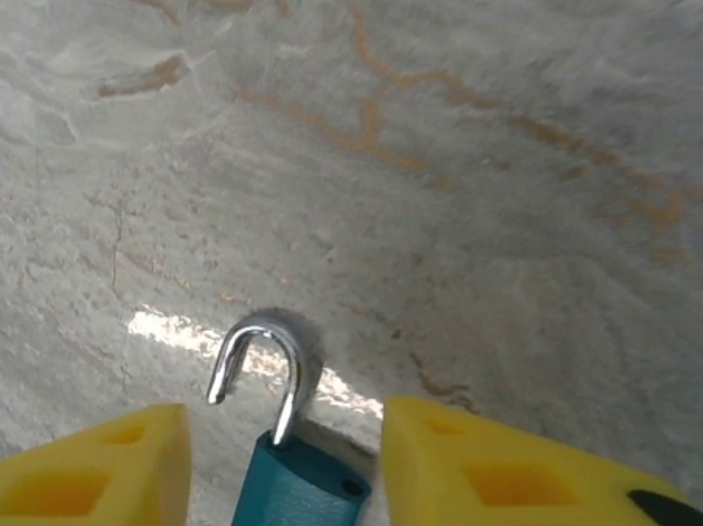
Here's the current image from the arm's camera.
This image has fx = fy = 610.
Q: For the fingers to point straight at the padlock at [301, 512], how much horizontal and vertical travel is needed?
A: 0.3cm to the right, 3.3cm down
